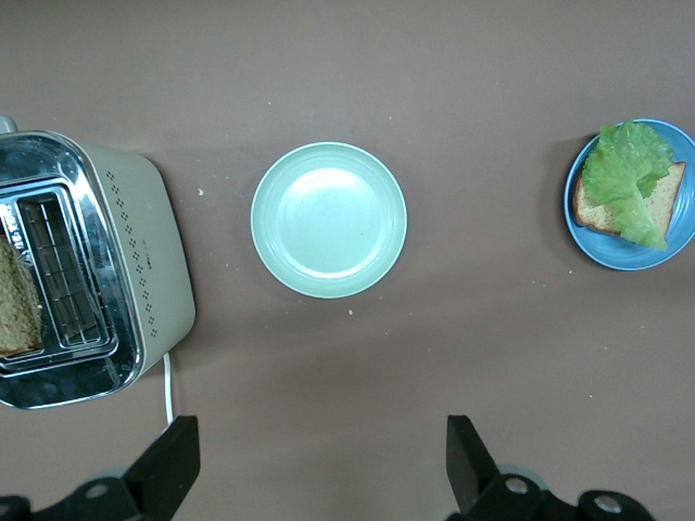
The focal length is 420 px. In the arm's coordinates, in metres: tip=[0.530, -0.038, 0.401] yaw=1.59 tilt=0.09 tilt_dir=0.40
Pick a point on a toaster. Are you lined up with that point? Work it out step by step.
Toaster: at (88, 219)
Going straight down, the gripper lands at: (333, 260)
Gap right in the image ≈ -0.213 m
Gap up in the image ≈ 0.071 m
Image right, in the arm's axes = (cos(yaw), sin(yaw)) = (cos(1.59), sin(1.59)) = (-0.019, 1.000)
Image up, in the arm's axes = (-sin(yaw), cos(yaw)) = (-1.000, -0.019)
Move = gap right × image right + gap up × image up = -0.213 × (-0.019, 1.000) + 0.071 × (-1.000, -0.019) = (-0.067, -0.214) m
Target = tip + move = (0.530, -0.038) + (-0.067, -0.214) = (0.463, -0.252) m
Distance to move = √((-0.067)² + (-0.214)²) = 0.224 m
Lined up (within 0.02 m)? 0.224 ≥ 0.02, so no
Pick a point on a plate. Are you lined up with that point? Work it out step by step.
Plate: at (329, 217)
Going straight down, the gripper lands at: (333, 260)
Gap right in the image ≈ -0.003 m
Gap up in the image ≈ 0.057 m
Image right, in the arm's axes = (cos(yaw), sin(yaw)) = (cos(1.59), sin(1.59)) = (-0.019, 1.000)
Image up, in the arm's axes = (-sin(yaw), cos(yaw)) = (-1.000, -0.019)
Move = gap right × image right + gap up × image up = -0.003 × (-0.019, 1.000) + 0.057 × (-1.000, -0.019) = (-0.057, -0.004) m
Target = tip + move = (0.530, -0.038) + (-0.057, -0.004) = (0.473, -0.042) m
Distance to move = √((-0.057)² + (-0.004)²) = 0.057 m
Lined up (within 0.02 m)? 0.057 ≥ 0.02, so no
